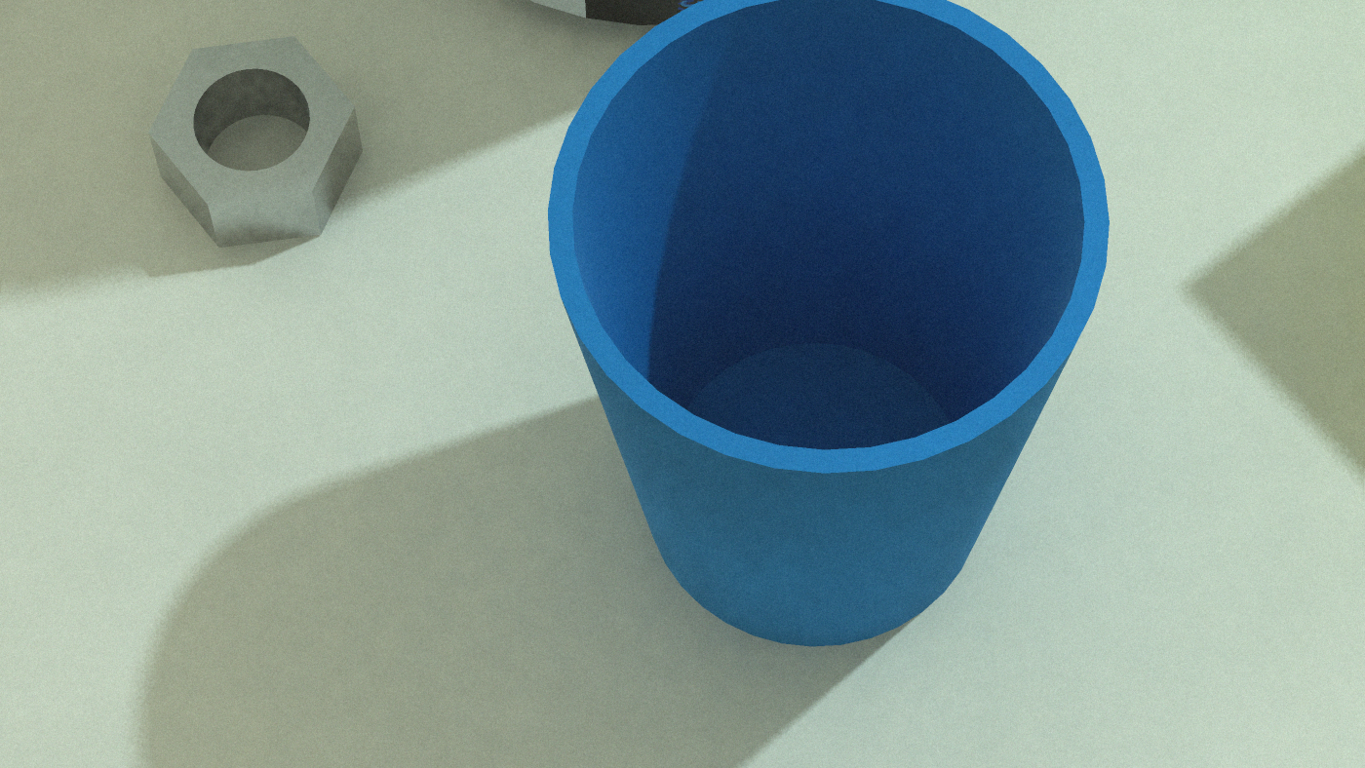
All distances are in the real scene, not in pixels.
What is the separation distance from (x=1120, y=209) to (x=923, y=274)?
49 mm

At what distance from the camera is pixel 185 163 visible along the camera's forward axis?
0.54 m

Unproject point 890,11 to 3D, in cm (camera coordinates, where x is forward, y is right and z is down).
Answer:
(47.5, 2.6, -4.6)

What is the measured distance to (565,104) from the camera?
563mm

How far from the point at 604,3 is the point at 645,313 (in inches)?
2.68

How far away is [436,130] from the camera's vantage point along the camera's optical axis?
56.1 cm

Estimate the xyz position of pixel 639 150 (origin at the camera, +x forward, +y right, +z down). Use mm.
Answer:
(483, -5, -29)

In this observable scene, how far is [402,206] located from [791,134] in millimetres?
79

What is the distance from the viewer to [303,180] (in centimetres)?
54.2

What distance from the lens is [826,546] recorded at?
0.48 metres

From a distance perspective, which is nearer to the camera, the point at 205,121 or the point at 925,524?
the point at 925,524

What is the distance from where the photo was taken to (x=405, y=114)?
0.56 meters

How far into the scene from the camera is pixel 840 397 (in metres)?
0.54

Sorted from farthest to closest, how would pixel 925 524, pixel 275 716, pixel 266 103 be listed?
pixel 266 103, pixel 275 716, pixel 925 524

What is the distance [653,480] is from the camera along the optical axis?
483mm

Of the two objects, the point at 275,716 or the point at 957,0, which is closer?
the point at 275,716

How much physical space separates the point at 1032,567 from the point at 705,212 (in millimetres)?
71
